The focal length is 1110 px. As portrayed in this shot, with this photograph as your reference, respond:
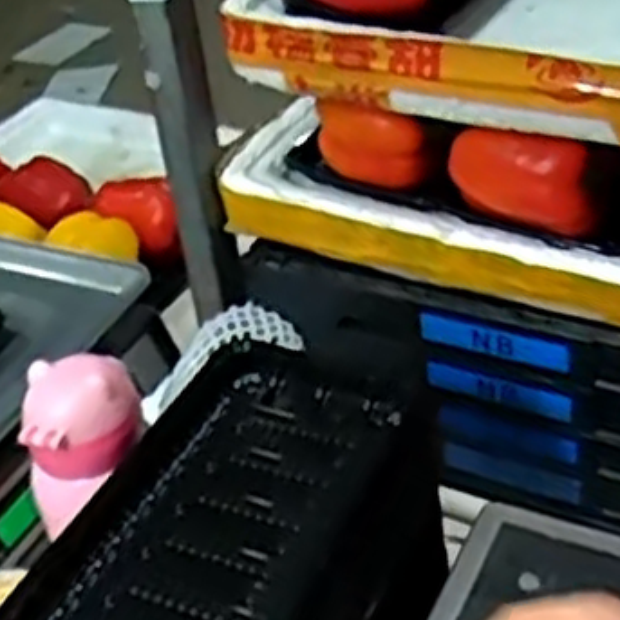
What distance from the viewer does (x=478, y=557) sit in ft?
2.112

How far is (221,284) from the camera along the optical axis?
802 millimetres

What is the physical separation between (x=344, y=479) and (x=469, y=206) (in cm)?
20.3

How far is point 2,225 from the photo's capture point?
45.62 inches

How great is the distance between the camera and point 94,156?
1375 mm

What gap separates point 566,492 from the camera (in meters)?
0.740

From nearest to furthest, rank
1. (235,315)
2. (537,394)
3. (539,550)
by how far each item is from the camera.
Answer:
(539,550) → (537,394) → (235,315)

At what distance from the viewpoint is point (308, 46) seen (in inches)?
25.60

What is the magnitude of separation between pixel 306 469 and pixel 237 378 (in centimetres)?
7.8

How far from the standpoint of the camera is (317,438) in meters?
0.622

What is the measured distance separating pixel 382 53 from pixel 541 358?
209 mm

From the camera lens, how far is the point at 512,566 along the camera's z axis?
2.023 ft

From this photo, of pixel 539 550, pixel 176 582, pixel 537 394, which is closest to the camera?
pixel 176 582

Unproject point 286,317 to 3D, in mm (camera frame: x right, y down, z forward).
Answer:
(-16, 4, 775)

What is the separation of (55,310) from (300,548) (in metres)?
0.373

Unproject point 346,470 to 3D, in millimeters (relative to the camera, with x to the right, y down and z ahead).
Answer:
(19, 82, 592)

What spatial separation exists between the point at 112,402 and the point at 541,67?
0.998ft

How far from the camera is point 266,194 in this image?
745mm

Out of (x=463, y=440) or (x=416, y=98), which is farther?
(x=463, y=440)

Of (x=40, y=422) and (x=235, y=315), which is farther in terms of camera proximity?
(x=235, y=315)

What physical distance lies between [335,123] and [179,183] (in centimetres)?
13.2

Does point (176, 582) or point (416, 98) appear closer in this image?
point (176, 582)

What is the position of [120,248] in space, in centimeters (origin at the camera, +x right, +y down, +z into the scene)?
(-17.7, -5.9, 107.3)
